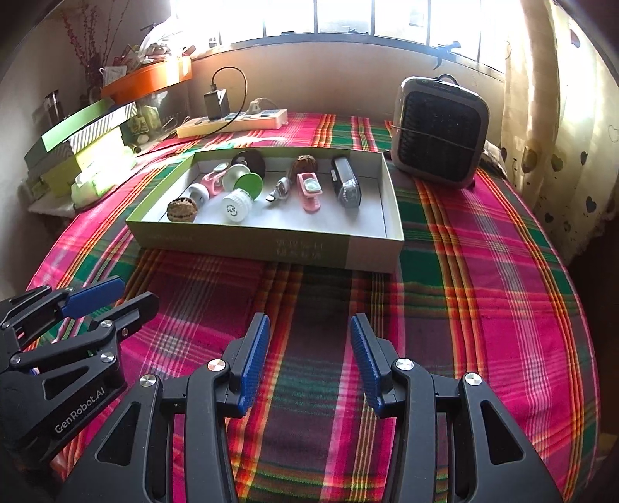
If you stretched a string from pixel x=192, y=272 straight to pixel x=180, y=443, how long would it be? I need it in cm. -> 13.1 cm
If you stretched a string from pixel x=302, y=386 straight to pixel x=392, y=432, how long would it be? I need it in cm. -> 6.0 cm
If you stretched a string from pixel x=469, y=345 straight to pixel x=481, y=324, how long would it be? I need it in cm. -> 2.3 cm
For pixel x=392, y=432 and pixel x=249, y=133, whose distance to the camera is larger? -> pixel x=249, y=133
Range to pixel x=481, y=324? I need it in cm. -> 13.9 cm
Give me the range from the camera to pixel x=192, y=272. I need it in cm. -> 17.9 cm
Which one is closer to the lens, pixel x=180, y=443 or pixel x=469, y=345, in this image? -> pixel x=180, y=443
